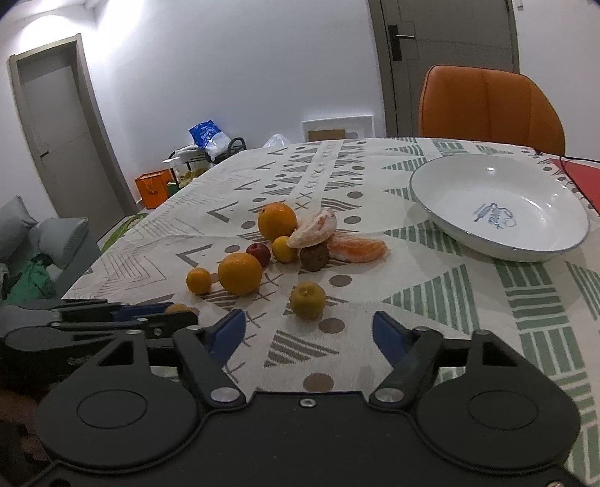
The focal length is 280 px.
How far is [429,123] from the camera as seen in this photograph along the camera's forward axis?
614mm

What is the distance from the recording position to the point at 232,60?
60.51 inches

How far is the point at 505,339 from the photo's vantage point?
0.497 feet

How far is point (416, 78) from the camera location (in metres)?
1.333

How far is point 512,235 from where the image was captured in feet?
0.741

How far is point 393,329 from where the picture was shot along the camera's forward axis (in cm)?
10.6

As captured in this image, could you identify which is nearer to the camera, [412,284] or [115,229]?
[412,284]

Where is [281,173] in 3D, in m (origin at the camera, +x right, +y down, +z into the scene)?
(-0.045, -0.123, 0.453)

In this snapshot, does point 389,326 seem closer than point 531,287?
Yes

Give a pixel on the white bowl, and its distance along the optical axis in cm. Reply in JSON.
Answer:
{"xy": [499, 214], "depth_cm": 25.7}

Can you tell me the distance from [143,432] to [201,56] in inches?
85.96

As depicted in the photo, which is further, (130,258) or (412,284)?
(130,258)

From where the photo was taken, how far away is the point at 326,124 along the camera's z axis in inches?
65.05

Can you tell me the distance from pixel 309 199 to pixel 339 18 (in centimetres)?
156.8

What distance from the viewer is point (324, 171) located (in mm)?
425

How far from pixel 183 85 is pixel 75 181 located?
129.4cm

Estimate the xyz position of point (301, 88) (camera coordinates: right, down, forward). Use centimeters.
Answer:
(-4.3, -100.8, 157.5)

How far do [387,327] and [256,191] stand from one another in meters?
0.327
